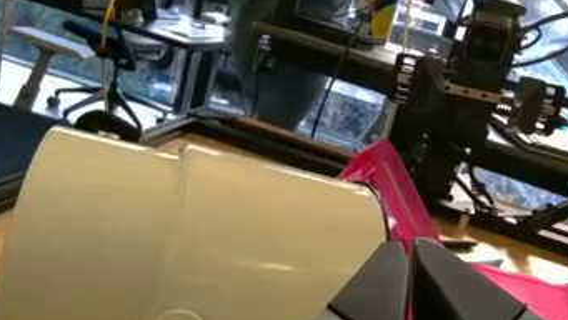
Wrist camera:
lens-to-point at <197, 110> distance	84.8 cm
the point at <109, 184> depth	20.8 cm
the point at <202, 90> vs the point at <478, 220> depth delta	161.7 cm
the point at <49, 172> / the point at <478, 220> distance	64.4 cm
the point at <483, 264> or the point at <107, 279> in front	the point at <107, 279>
the point at <49, 172> distance from lens	20.6 cm
